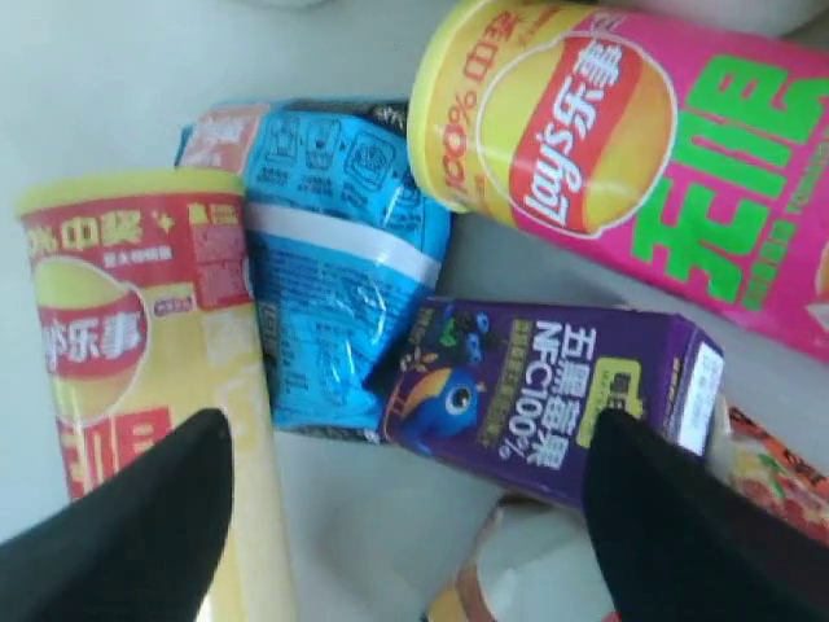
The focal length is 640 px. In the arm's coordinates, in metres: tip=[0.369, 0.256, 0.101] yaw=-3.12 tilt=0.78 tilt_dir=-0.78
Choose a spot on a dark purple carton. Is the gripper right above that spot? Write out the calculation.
Dark purple carton: pixel (557, 390)
Going straight down, the gripper lands at: (515, 441)
Error right in the image ≈ 0.011 m
Error up in the image ≈ 0.013 m
Image right, in the arm's axes = (cos(yaw), sin(yaw)) = (cos(-3.12), sin(-3.12)) = (-1.000, -0.022)
Image up, in the arm's axes = (-sin(yaw), cos(yaw)) = (0.022, -1.000)
Move = error right × image right + error up × image up = 0.011 × (-1.000, -0.022) + 0.013 × (0.022, -1.000) = (-0.011, -0.013) m
Target = tip + move = (0.369, 0.256) + (-0.011, -0.013) = (0.358, 0.243) m
Length of the move = √((-0.011)² + (-0.013)²) = 0.017 m
Lined up (within 0.02 m)? 0.017 < 0.02, so yes
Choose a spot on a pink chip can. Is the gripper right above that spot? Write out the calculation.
Pink chip can: pixel (674, 170)
Going straight down, the gripper lands at: (515, 441)
Error right in the image ≈ 0.042 m
Error up in the image ≈ 0.059 m
Image right, in the arm's axes = (cos(yaw), sin(yaw)) = (cos(-3.12), sin(-3.12)) = (-1.000, -0.022)
Image up, in the arm's axes = (-sin(yaw), cos(yaw)) = (0.022, -1.000)
Move = error right × image right + error up × image up = 0.042 × (-1.000, -0.022) + 0.059 × (0.022, -1.000) = (-0.041, -0.060) m
Target = tip + move = (0.369, 0.256) + (-0.041, -0.060) = (0.328, 0.196) m
Length of the move = √((-0.041)² + (-0.060)²) = 0.073 m
Lined up (within 0.02 m)? 0.073 ≥ 0.02, so no
